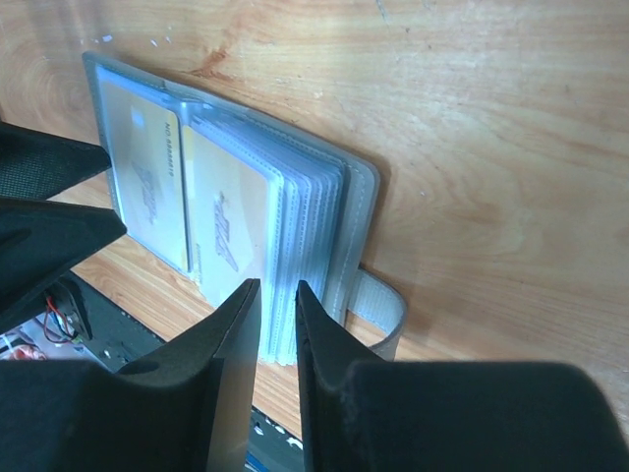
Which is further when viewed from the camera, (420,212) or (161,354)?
(420,212)

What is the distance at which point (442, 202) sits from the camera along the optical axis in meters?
0.124

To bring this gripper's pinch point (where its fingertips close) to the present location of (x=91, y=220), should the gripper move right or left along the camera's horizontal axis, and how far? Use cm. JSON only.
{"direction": "left", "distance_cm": 7.8}

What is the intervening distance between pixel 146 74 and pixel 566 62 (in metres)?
0.158

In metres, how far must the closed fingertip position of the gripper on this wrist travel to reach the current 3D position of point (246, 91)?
0.072

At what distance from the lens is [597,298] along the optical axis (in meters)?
0.109

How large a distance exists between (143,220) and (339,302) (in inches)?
4.70

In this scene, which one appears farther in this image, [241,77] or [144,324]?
[144,324]

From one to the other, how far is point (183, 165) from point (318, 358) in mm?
118

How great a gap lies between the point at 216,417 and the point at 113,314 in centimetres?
34.7

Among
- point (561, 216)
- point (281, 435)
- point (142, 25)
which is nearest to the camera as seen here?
point (561, 216)

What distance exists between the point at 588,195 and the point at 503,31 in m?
0.042

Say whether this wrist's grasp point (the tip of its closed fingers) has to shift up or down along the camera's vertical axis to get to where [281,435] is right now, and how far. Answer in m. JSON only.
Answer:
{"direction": "down", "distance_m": 0.104}

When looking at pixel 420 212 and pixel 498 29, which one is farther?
pixel 420 212

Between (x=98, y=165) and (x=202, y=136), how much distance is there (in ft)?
0.319

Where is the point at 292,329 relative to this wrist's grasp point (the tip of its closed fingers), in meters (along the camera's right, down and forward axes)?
(0.005, 0.018, 0.017)

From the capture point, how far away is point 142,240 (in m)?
0.226

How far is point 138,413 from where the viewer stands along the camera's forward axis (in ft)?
0.139

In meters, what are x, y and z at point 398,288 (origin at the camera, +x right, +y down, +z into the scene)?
(0.029, 0.018, 0.148)

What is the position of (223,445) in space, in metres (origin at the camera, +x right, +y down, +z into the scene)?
(-0.016, 0.037, 0.073)

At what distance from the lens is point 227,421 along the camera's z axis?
78 millimetres

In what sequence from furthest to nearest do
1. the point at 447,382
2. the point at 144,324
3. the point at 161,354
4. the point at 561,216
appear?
the point at 144,324, the point at 561,216, the point at 161,354, the point at 447,382

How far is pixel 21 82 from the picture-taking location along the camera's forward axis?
10.98 inches

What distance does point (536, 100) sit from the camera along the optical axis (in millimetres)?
98

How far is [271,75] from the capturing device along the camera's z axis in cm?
14.2

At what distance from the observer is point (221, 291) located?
186 millimetres

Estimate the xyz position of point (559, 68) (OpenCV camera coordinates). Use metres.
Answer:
(0.053, -0.036, 0.093)
